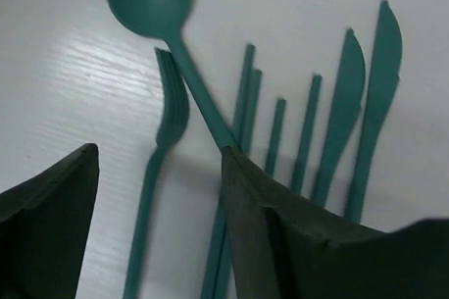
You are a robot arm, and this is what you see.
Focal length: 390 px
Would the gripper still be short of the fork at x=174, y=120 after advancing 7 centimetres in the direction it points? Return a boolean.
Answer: False
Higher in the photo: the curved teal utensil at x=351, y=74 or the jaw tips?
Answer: The curved teal utensil at x=351, y=74
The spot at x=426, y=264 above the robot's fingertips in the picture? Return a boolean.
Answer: False
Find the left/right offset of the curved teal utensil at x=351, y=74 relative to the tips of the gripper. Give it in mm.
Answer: Right by 93 millimetres
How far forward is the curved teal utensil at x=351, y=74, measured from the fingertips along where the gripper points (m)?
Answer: 0.052 metres
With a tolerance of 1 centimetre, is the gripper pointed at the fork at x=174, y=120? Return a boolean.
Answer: False
